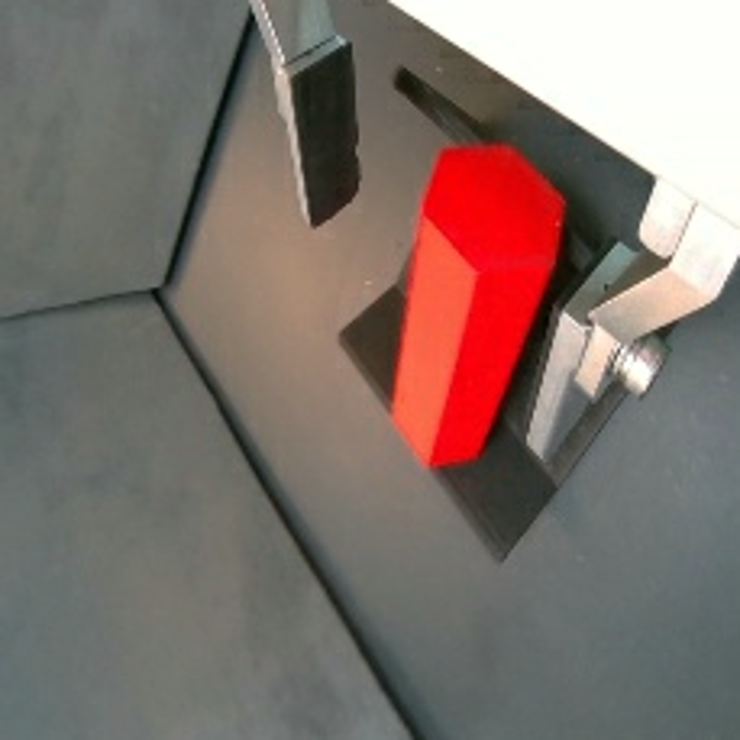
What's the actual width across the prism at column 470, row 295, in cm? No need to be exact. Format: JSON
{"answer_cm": 4}

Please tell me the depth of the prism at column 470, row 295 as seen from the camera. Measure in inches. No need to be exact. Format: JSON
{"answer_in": 6}

